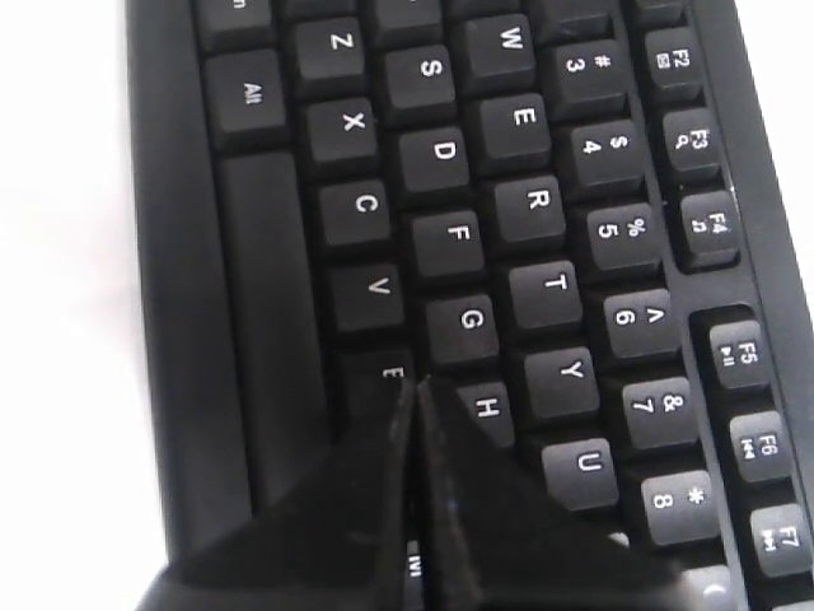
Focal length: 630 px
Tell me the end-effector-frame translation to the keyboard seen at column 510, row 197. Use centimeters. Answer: right by 2.2; up by 4.2; forward by 3.4
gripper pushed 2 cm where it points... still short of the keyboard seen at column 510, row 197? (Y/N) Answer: Y
